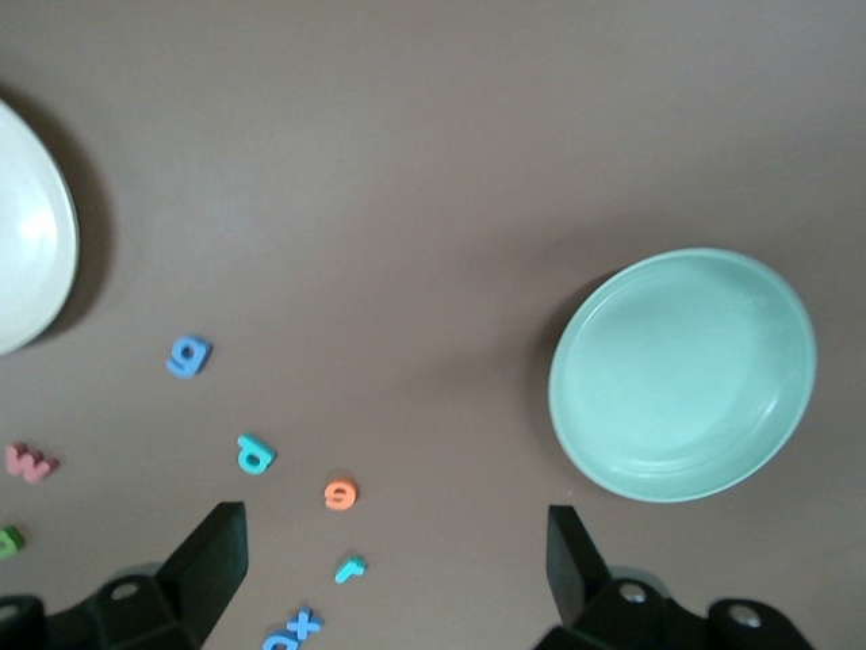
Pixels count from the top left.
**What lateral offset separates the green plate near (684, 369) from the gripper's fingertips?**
20.7 cm right

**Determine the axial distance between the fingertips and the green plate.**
24.3 cm

